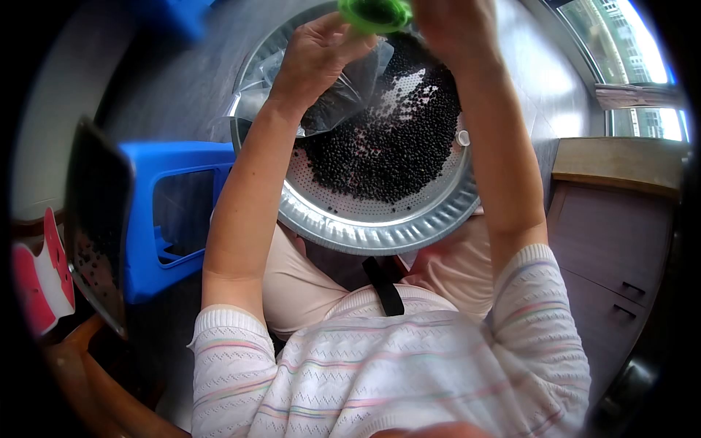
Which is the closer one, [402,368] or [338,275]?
[402,368]

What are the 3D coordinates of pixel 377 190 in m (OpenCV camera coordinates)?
(0.042, -0.038, 0.408)

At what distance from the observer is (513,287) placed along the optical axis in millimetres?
169

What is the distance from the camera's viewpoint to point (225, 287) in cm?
19.8

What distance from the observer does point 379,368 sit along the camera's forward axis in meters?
0.166

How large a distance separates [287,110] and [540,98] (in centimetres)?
126.7

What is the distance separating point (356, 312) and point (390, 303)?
0.058 metres

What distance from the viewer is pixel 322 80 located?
176 mm

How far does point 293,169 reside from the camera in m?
0.385

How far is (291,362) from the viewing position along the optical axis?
0.597ft

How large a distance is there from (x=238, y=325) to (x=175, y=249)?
0.754m

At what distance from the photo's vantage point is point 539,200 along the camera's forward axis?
17.9cm

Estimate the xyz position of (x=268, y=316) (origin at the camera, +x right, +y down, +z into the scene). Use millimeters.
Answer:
(-137, 168, 312)

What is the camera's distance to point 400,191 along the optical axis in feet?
1.353

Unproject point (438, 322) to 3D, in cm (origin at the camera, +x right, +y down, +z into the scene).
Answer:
(9.8, 13.0, 22.8)

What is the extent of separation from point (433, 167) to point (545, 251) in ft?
0.908

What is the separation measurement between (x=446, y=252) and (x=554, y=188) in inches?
40.11

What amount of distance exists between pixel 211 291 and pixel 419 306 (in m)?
0.307

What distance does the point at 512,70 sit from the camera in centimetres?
72.0

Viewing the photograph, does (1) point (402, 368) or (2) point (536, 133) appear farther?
(2) point (536, 133)
